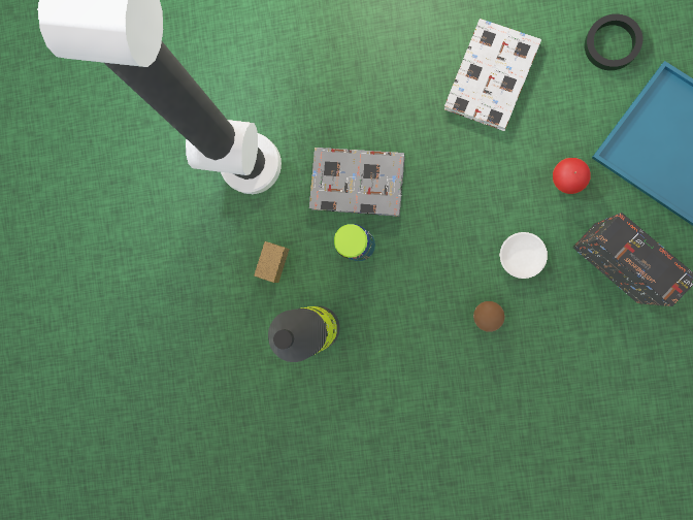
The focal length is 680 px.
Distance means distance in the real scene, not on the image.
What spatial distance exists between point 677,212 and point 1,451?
1.457 metres

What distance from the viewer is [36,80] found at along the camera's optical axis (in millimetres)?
1477

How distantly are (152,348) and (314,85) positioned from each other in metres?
0.640

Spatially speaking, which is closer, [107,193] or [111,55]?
[111,55]

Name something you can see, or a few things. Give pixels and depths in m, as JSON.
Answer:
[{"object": "box", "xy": [271, 262], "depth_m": 1.343}, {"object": "bowl", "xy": [523, 255], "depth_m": 1.316}, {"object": "book", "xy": [357, 182], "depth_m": 1.344}]

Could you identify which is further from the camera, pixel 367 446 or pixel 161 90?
pixel 367 446

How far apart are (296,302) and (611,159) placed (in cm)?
67.1

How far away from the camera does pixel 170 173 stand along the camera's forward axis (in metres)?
1.426

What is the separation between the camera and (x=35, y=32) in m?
1.482

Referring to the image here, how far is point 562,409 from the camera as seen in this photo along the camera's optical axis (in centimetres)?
129.9

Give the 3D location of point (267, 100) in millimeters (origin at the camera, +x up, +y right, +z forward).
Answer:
(329, -163, 1403)

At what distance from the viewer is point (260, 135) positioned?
1367 millimetres

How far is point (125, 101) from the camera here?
4.745 feet

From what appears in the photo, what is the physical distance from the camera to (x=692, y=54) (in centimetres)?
129.1

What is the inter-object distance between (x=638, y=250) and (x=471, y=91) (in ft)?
1.456

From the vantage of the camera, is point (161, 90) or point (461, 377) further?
point (461, 377)

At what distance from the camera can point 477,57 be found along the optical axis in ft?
4.333

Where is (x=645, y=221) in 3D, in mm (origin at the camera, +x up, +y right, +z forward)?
(73, 564, 1291)
